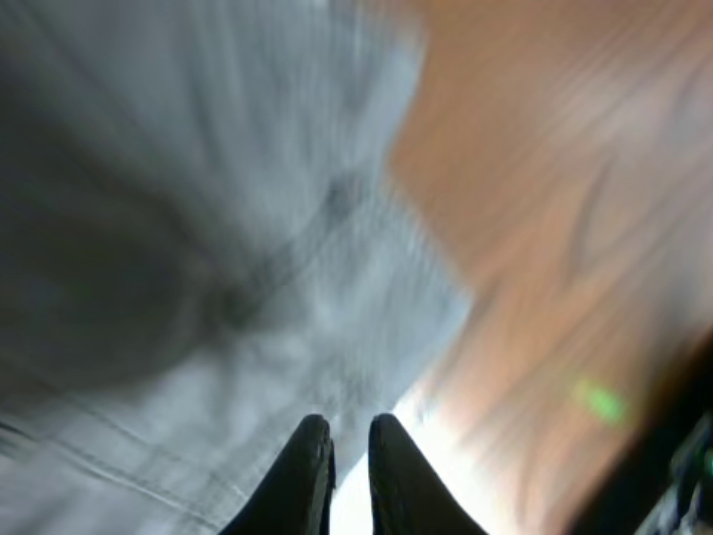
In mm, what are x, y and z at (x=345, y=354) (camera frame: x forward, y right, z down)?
(175, -4, 32)

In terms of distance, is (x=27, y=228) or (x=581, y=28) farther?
(x=581, y=28)

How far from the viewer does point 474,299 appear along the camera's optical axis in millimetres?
205

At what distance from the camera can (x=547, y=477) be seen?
0.888ft

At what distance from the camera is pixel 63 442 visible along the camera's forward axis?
0.430ft

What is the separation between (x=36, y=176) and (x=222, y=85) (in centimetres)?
5.2

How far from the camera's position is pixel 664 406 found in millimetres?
332

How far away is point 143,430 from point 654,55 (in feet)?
0.889

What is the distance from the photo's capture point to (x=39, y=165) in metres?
0.114

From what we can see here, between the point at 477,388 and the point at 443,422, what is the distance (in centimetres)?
2.3

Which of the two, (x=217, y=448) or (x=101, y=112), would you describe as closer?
(x=101, y=112)

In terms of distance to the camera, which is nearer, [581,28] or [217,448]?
[217,448]

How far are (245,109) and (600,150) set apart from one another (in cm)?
17.2

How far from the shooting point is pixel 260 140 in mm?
141

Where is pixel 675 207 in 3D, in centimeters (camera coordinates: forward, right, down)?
(27.5, 18.2, -3.4)

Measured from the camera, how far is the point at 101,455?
0.137 meters

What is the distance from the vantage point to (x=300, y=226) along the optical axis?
0.507ft
